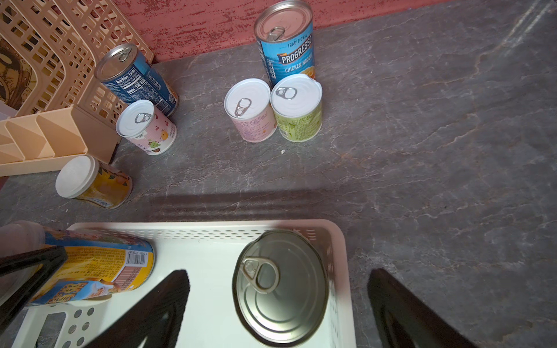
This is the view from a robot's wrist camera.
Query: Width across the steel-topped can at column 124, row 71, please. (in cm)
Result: 7.7 cm
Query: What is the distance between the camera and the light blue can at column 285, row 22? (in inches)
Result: 11.1 in
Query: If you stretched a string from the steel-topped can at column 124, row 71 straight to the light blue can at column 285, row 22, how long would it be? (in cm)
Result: 27.1 cm
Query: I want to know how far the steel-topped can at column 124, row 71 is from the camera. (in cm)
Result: 32.3 cm
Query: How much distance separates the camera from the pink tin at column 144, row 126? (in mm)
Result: 332 mm
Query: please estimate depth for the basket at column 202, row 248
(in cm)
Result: 28.3 cm
